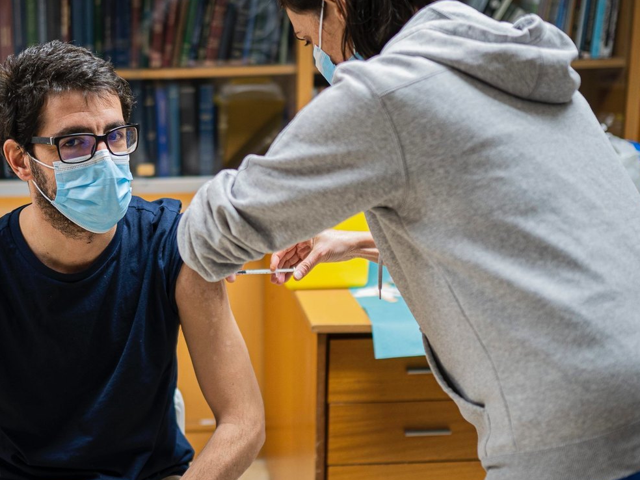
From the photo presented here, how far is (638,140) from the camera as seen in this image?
3046mm

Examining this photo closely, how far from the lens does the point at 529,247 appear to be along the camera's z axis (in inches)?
43.6

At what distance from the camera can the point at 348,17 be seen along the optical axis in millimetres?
1240

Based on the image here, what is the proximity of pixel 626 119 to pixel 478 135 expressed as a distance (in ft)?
6.76

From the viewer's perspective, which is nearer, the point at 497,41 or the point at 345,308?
the point at 497,41

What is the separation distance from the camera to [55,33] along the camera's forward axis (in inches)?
111

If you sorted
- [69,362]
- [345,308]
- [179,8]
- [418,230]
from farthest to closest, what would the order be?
1. [179,8]
2. [345,308]
3. [69,362]
4. [418,230]

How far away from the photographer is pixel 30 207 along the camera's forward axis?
1663 mm

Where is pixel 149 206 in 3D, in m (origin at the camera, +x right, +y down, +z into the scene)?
(-0.31, -0.06, 1.76)

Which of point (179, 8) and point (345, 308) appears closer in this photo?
point (345, 308)

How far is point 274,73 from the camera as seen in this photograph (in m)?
2.91

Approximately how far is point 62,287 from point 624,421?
91cm

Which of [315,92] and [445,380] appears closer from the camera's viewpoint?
[445,380]

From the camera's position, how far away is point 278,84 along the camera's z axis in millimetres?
2963

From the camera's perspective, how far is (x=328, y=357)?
212 cm

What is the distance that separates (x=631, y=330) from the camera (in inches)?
44.2

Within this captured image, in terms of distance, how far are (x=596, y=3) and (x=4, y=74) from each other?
194 centimetres

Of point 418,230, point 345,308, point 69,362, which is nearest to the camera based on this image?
point 418,230

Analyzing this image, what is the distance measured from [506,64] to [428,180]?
160 millimetres

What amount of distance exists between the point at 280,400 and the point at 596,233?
1.62 metres

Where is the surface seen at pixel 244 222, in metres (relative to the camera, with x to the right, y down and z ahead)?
(-0.09, -0.02, 1.13)

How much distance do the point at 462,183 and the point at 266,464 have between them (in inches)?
78.6

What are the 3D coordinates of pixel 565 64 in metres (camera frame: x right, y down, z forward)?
(0.29, -0.21, 1.17)
